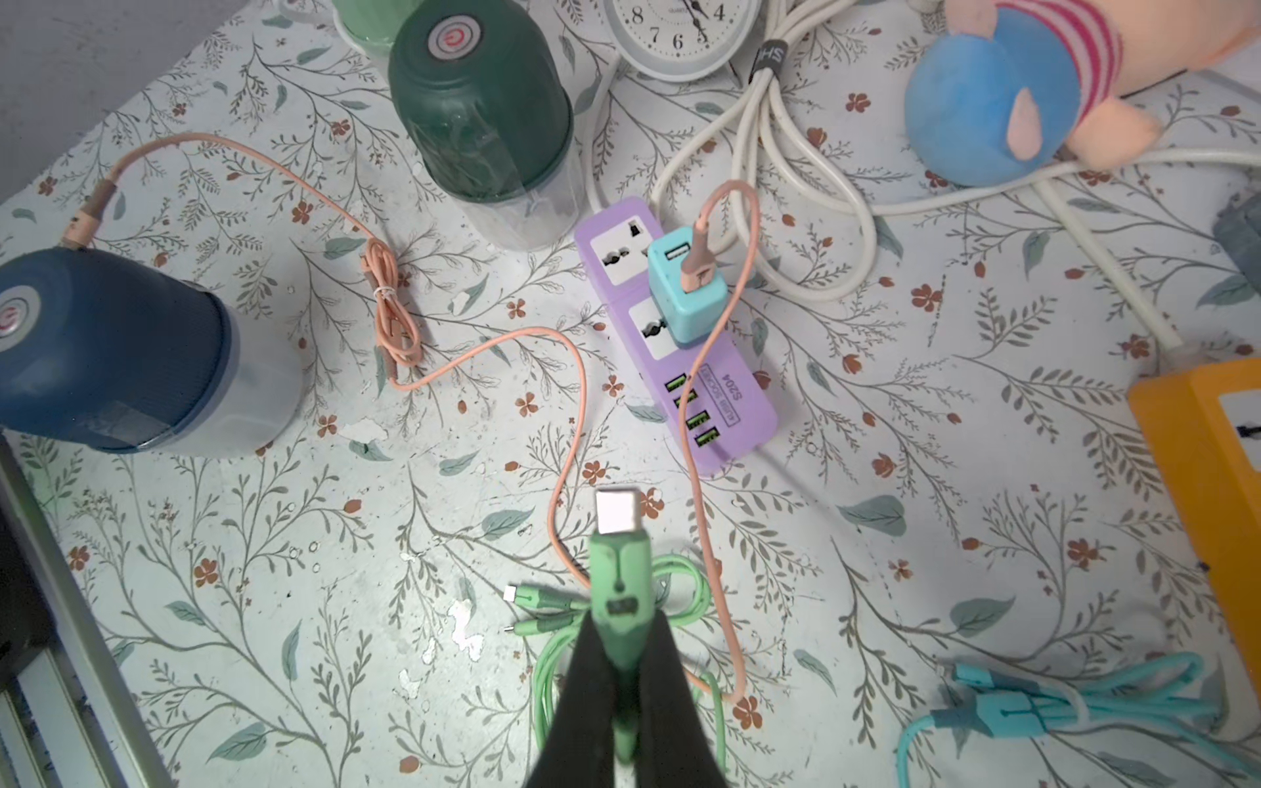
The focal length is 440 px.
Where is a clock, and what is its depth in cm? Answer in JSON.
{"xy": [676, 39], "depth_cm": 29.9}
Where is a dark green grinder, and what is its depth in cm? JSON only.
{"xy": [483, 108], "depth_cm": 20.4}
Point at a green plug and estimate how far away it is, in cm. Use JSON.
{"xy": [624, 600], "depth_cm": 7.6}
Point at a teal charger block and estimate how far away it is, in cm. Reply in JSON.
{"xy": [689, 310], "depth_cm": 19.9}
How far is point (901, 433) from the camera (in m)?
0.245
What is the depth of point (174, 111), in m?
0.386
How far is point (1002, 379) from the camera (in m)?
0.247
